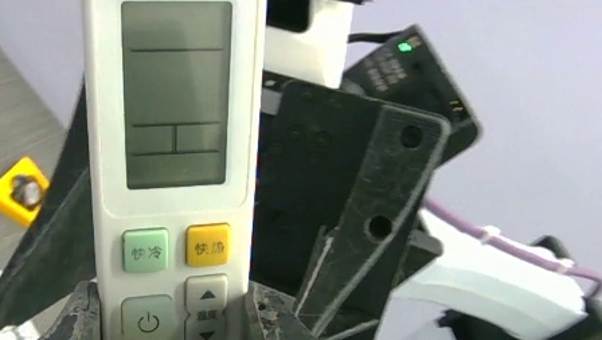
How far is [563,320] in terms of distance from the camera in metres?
0.466

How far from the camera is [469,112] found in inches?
11.46

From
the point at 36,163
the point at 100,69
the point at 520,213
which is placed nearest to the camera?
the point at 100,69

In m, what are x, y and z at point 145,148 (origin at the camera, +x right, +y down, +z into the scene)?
(-0.032, -0.005, 0.117)

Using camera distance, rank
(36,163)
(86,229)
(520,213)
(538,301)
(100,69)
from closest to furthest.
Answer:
1. (100,69)
2. (86,229)
3. (538,301)
4. (36,163)
5. (520,213)

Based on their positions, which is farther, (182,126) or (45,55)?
(45,55)

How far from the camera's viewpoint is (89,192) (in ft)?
0.675

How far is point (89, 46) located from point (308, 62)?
0.440 feet

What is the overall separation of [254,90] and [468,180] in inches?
28.29

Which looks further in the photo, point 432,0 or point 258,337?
point 432,0

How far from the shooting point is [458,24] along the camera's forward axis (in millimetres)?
758

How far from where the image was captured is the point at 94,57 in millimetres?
108

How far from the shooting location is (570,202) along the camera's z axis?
2.610 ft

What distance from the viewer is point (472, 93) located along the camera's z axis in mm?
776

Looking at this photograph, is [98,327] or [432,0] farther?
[432,0]

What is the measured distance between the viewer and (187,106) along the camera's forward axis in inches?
4.63

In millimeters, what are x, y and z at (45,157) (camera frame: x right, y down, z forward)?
(-349, -19, 751)

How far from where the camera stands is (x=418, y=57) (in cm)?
28.8

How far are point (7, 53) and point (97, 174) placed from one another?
2.696 ft

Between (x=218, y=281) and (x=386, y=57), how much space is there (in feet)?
0.622

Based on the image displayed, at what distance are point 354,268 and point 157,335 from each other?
7.7 centimetres

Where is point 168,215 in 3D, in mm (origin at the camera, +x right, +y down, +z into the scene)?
(-29, 10, 123)

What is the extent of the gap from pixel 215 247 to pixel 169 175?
0.021m
